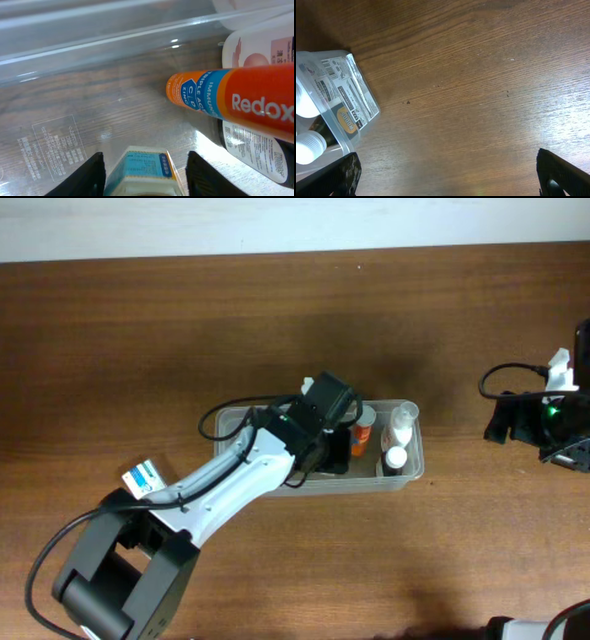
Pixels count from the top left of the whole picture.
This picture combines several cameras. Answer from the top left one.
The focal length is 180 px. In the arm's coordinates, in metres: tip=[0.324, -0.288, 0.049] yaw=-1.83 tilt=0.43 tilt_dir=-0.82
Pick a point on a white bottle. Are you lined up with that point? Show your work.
White bottle: pixel (272, 46)
Going straight down, the gripper lands at: (145, 161)
Offset right in the picture ~ 0.088 m
Offset up in the picture ~ 0.067 m
Picture right, in the arm's axes = (cos(yaw), sin(yaw)) = (cos(-1.83), sin(-1.83)) = (-0.256, -0.967)
Picture up, in the arm's axes = (-sin(yaw), cos(yaw)) = (0.967, -0.256)
Move = offset right * picture right + offset up * picture up = 0.088 * (-0.256, -0.967) + 0.067 * (0.967, -0.256) = (0.042, -0.102) m
Goal = tip + move = (0.324, -0.288) + (0.042, -0.102) = (0.366, -0.390) m
Distance to move = sqrt(0.042**2 + (-0.102)**2) = 0.110 m
Lined up (within 0.02 m)? 0.110 >= 0.02, so no
